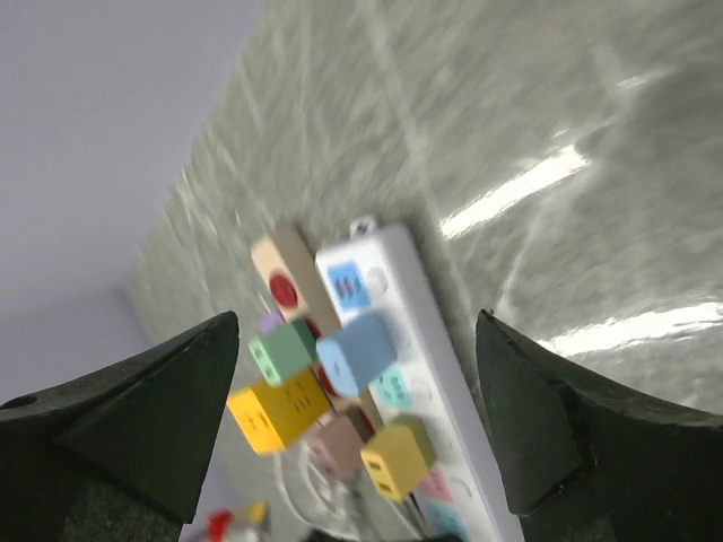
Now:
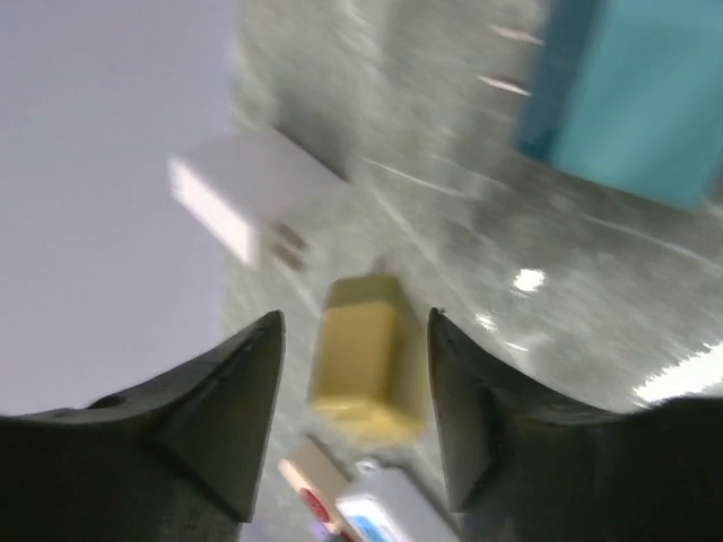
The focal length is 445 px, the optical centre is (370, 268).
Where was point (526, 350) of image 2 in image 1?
[638, 90]
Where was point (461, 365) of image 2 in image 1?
on the gripper
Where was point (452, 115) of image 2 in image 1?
out of view
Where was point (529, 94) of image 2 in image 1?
out of view
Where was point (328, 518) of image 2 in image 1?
[294, 302]
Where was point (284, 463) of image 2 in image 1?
[260, 243]
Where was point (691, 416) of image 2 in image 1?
on the gripper
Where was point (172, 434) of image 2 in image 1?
on the gripper
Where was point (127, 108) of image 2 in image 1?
out of view
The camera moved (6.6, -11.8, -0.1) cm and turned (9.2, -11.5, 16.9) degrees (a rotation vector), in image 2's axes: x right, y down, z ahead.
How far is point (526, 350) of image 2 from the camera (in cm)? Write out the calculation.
In image 1: (638, 90)
Lens distortion: small
With the camera's turn undone = (638, 90) rotated by (-9.2, 11.5, -16.9) degrees = (690, 62)
Disparity in y = 62 - 350 = -288 px
Pixels from centre = 62 - 268 = -206 px
Depth = (focal length * move down - pixels from centre * move ahead) / disparity = (445 * (-11.8) - (-206) * (-0.1)) / (-288) = (-5251 - 20.6) / (-288) = -5271.6 / (-288) = 18.3 cm
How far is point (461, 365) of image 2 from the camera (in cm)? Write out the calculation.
In image 1: it moves with the camera, so can't triangulate
Estimated depth: about 9.8 cm
